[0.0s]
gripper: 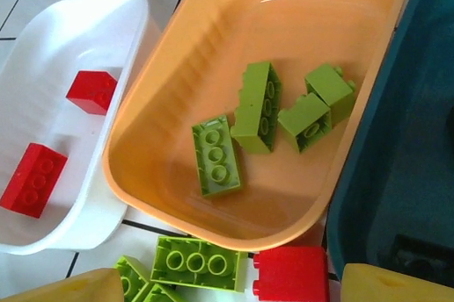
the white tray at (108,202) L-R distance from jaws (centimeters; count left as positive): +8.7
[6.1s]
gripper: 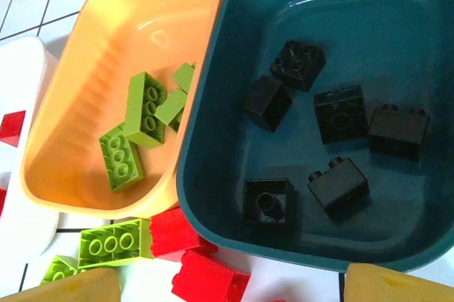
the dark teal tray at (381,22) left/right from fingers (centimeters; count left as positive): -12.4
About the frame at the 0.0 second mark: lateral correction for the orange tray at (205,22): left
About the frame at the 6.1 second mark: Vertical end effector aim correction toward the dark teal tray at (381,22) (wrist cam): up
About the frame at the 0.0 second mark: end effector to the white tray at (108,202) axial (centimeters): 14.7
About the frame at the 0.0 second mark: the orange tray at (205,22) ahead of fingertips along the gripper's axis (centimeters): 25.5
